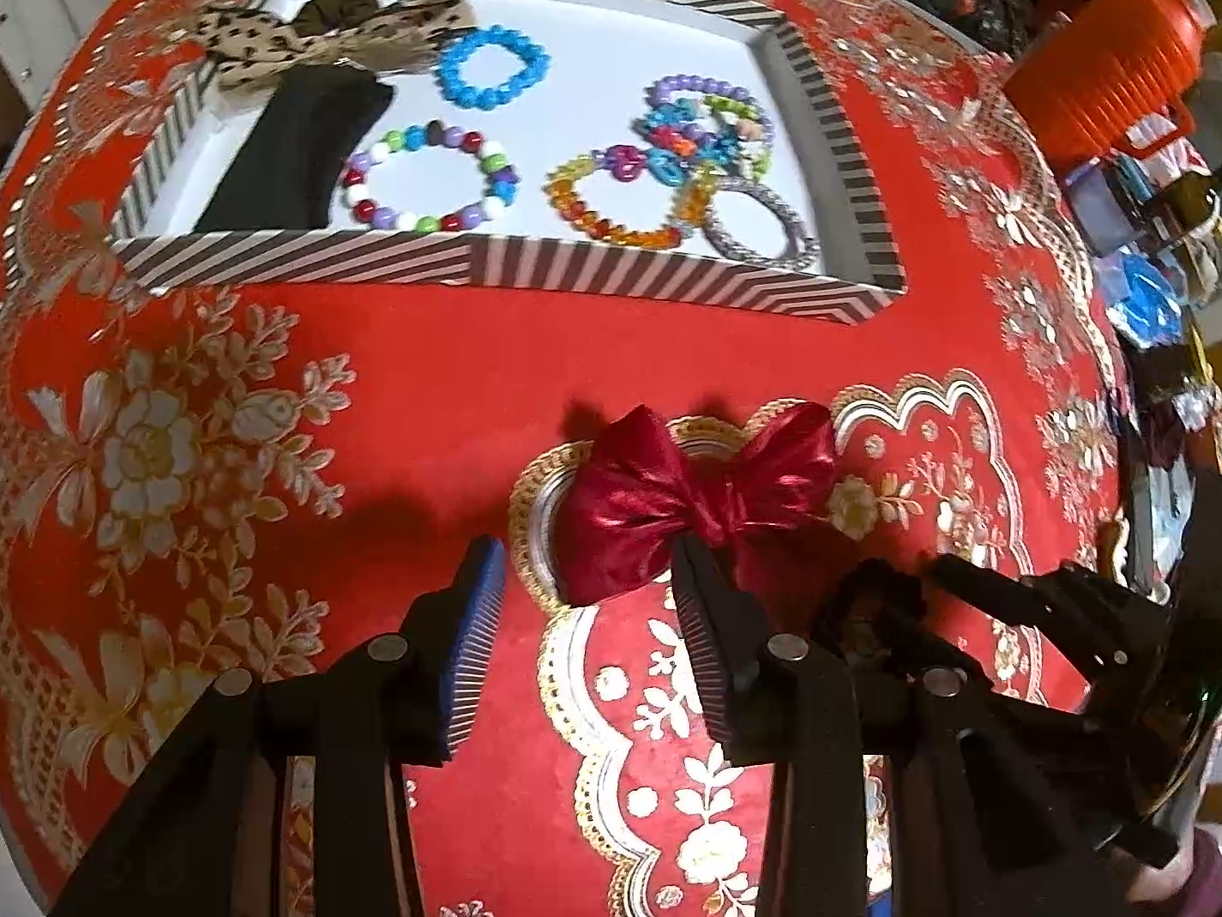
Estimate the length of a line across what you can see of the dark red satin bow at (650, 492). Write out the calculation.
Real span ~ 10.0 cm
Opposite edges: (552, 529), (831, 425)
Apparent span = sqrt((831 - 552)**2 + (529 - 425)**2) = 298 px
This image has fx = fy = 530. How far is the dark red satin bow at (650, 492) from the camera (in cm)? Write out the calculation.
Depth = focal length * real span / apparent span = 530 * 10.0 / 298 = 17.8 cm
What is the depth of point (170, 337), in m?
0.157
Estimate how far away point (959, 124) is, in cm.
35.7
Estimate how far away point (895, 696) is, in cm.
6.6
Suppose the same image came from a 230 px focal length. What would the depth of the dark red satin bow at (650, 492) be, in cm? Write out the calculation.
Depth = focal length * real span / apparent span = 230 * 10.0 / 298 = 7.7 cm
